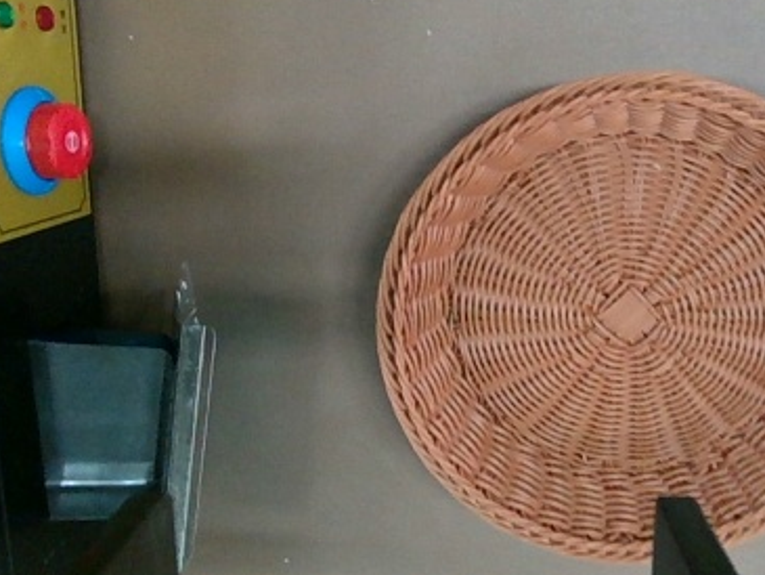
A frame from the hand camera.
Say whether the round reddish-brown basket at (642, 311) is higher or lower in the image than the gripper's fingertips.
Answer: higher
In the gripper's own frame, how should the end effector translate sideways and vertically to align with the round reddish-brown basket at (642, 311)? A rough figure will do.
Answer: right by 112 mm / down by 41 mm
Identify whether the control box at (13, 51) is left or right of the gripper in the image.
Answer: left
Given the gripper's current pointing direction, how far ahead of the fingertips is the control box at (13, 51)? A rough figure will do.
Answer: 280 mm
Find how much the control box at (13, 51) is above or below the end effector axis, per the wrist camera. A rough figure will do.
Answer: up by 110 mm
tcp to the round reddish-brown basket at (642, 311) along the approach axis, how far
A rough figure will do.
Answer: 327 mm
